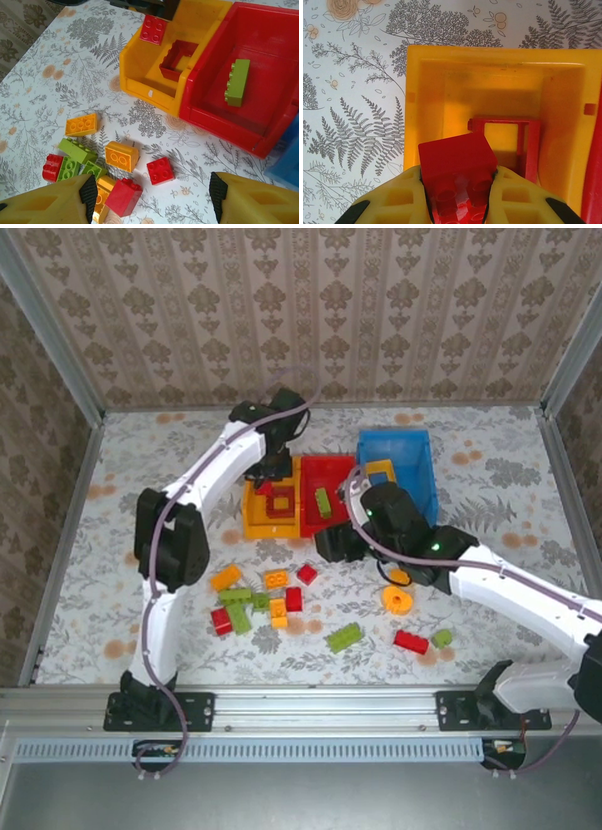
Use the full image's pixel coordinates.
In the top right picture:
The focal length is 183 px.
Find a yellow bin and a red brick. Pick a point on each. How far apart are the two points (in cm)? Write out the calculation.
Yellow bin: at (412, 116), depth ≈ 12.5 cm
Red brick: at (454, 154), depth ≈ 8.2 cm
Gap across the image ≈ 3.2 cm
Depth gap = 12.5 - 8.2 = 4.3 cm
Distance = sqrt(gap across the image^2 + depth gap^2) = sqrt(3.2^2 + 4.3^2) = 5.4 cm
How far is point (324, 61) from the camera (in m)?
0.219
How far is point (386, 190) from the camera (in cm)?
6.9
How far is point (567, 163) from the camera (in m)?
0.113
